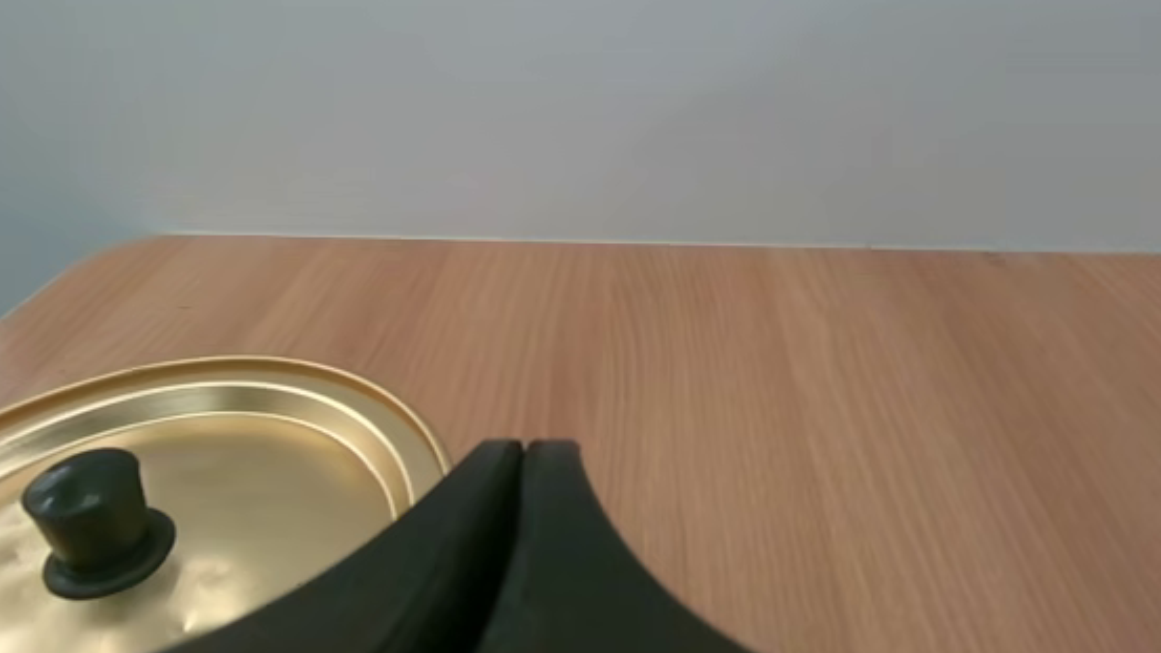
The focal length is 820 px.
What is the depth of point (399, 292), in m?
0.45
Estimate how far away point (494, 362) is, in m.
0.40
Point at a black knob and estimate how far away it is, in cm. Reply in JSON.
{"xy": [91, 517], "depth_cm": 17.9}
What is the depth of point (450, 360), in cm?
39.8
